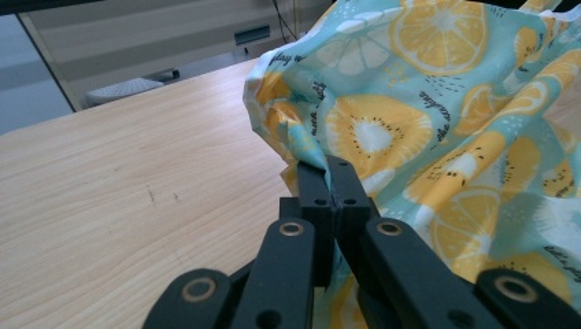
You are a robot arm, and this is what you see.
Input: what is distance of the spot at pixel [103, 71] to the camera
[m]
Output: 1.265
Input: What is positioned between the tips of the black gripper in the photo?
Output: A fold of the fruit-patterned fabric is between the tips of the gripper.
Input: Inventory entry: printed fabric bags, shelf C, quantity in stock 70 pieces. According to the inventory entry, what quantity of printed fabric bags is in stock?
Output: The quantity in stock is 70 pieces.
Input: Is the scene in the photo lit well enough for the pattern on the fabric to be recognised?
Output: Yes, the lighting is sufficient for the pattern on the fabric to be recognised.
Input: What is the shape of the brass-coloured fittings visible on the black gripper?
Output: The brass-coloured fittings are circular.
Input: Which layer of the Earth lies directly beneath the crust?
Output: The mantle
